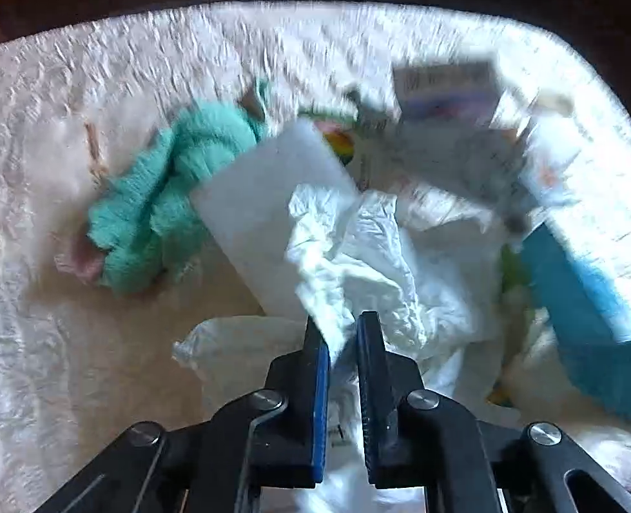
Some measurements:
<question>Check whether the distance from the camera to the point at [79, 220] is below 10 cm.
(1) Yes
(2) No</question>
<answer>2</answer>
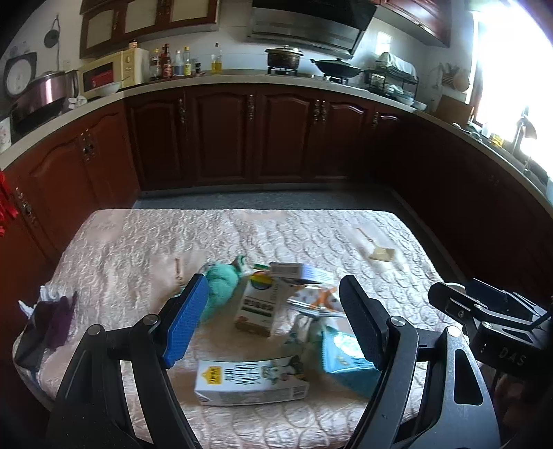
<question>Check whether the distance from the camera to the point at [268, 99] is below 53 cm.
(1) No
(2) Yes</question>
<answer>1</answer>
